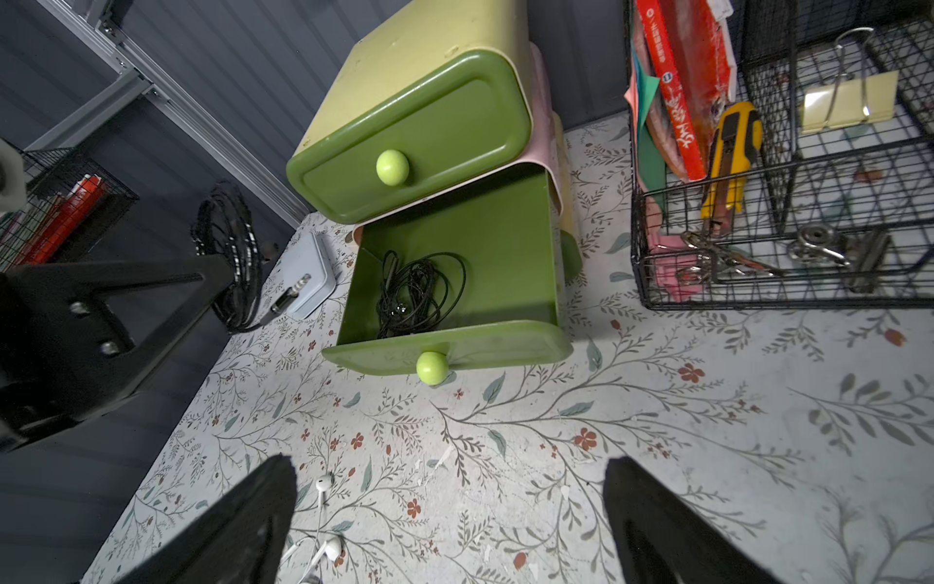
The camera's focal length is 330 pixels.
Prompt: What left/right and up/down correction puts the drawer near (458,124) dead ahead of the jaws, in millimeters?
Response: Needs 2 mm right and 80 mm up to point at the drawer near (458,124).

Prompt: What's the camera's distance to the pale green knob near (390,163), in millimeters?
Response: Somewhere near 237 mm.

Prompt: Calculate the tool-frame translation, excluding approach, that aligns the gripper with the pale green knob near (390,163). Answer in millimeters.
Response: To line the gripper up with the pale green knob near (390,163) in its own frame, it should move 47 mm left and 56 mm up.

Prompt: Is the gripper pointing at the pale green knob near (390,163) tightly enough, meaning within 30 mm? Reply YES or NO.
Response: NO.

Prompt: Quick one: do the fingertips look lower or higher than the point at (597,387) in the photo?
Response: The fingertips are lower in the photo.

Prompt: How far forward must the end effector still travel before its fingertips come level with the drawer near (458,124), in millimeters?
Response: Estimated 181 mm.

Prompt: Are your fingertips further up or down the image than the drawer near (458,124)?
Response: In the image, the fingertips appear further down.

